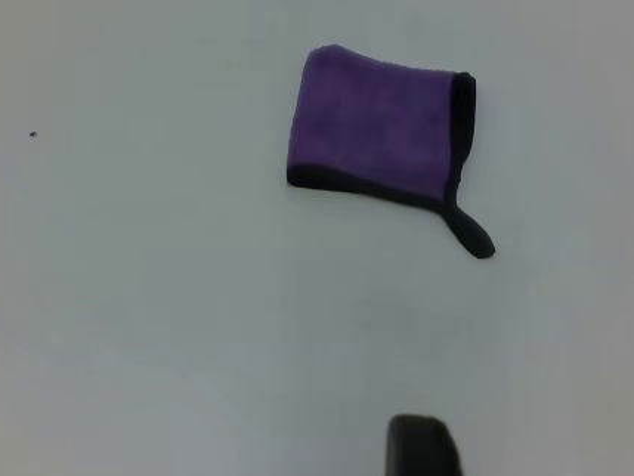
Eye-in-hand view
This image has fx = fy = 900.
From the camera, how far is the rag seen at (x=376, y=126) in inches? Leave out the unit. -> 23.3
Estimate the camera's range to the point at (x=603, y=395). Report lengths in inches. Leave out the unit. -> 20.4
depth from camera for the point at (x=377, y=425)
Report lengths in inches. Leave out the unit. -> 19.5
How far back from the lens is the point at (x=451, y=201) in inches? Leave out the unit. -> 22.8
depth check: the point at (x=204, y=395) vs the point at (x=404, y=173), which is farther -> point at (x=404, y=173)
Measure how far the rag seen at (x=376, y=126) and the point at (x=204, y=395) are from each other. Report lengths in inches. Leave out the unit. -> 8.4
